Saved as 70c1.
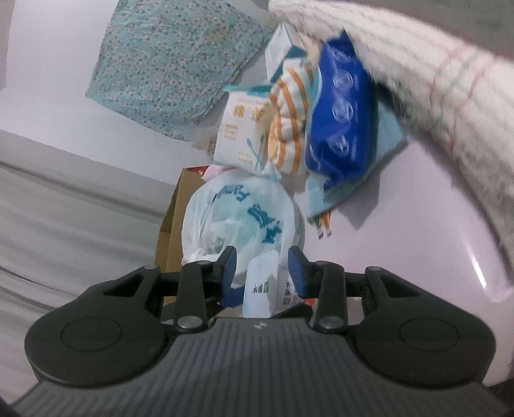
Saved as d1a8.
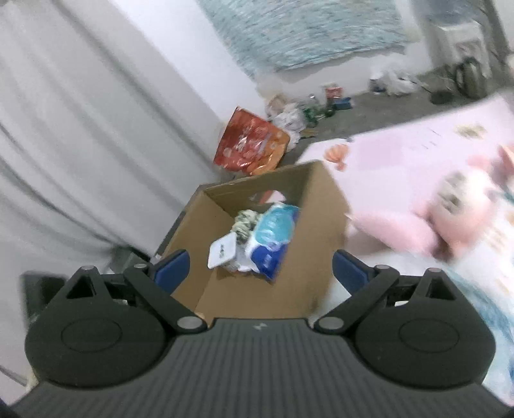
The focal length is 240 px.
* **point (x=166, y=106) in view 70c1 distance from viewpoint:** 1831 mm
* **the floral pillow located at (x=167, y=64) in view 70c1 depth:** 1573 mm
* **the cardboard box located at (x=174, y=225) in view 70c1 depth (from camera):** 455 mm
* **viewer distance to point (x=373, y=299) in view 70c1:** 69 mm
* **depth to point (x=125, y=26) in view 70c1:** 1316 mm
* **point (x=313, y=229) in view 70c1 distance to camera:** 262 mm
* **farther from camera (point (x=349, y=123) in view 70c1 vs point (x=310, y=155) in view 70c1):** point (x=310, y=155) in view 70c1
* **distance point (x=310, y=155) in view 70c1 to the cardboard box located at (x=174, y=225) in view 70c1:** 346 mm
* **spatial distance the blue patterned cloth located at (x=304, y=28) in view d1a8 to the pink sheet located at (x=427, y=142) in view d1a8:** 1405 mm
